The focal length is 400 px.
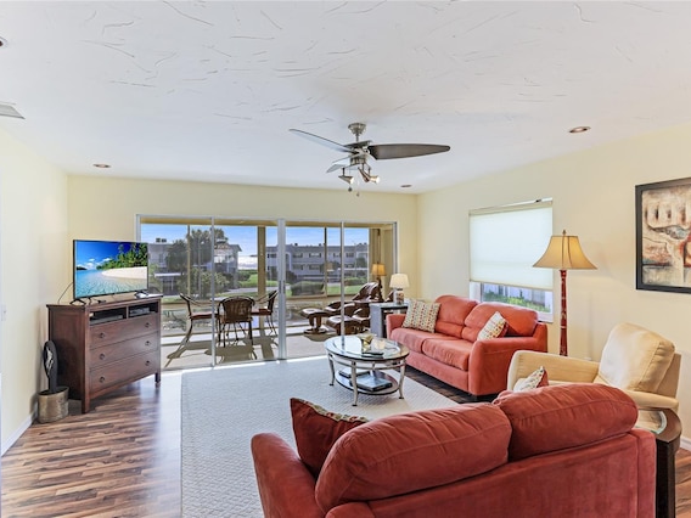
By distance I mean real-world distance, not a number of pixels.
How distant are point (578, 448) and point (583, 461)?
0.05 m

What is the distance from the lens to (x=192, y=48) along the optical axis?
1.97 m

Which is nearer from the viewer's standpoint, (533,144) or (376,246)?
(533,144)

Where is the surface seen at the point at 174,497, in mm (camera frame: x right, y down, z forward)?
(-1074, 1504, 2583)

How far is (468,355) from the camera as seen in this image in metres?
4.11

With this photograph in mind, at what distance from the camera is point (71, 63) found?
214 cm

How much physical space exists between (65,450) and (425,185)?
5068 mm

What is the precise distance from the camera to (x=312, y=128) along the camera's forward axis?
10.5 ft

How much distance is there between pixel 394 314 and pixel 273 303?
6.04 ft

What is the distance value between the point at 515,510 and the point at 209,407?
3384mm

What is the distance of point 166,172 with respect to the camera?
4.94 m

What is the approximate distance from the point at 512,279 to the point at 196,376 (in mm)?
4135

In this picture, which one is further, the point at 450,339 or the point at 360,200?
the point at 360,200

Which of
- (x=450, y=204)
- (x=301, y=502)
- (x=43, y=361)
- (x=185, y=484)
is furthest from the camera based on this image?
(x=450, y=204)

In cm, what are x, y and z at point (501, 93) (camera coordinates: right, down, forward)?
(99, -105, 254)

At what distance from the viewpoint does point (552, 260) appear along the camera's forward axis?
12.1 feet

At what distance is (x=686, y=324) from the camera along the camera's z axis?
3.10 m

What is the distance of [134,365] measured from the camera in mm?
4590

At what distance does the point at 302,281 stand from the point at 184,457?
11.4 feet

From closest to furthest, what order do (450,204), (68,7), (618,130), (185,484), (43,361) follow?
(68,7), (185,484), (618,130), (43,361), (450,204)

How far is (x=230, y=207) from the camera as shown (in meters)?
5.79

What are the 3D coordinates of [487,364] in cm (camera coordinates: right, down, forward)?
(139, 103, 393)

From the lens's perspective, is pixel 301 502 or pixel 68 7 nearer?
pixel 301 502
